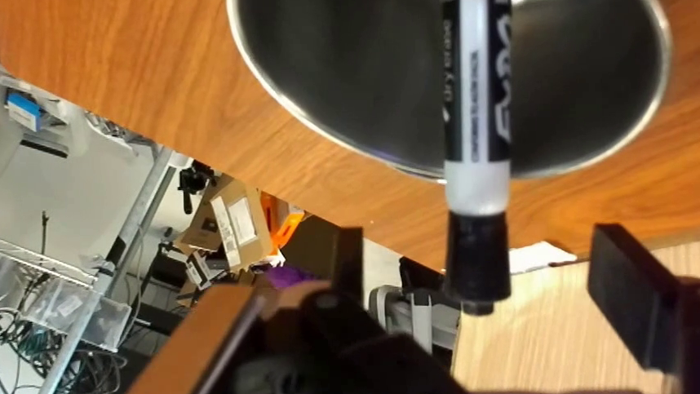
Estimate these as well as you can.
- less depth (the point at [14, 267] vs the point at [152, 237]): the point at [14, 267]
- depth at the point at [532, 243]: 359 mm
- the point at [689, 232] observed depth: 292 mm
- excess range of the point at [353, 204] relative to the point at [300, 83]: 224 mm
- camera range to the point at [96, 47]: 308 mm
